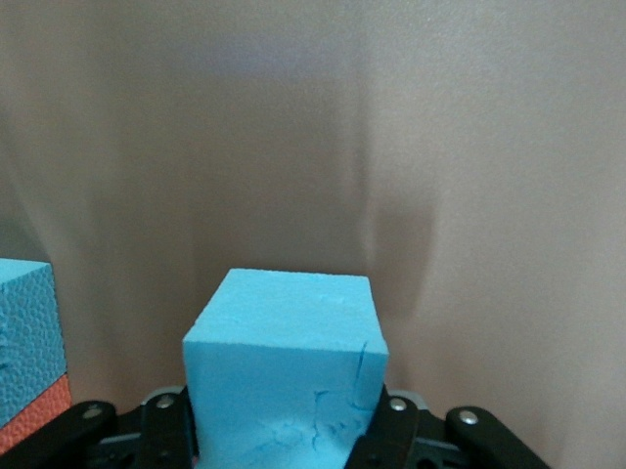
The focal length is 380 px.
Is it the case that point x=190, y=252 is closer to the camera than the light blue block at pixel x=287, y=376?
no
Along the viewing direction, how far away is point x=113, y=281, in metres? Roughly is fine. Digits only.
0.17
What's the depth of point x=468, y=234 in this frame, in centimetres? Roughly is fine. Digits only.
16
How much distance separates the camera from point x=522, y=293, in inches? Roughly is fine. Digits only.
6
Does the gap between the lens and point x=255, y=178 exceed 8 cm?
yes
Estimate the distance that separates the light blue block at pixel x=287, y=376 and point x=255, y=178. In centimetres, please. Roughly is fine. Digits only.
8
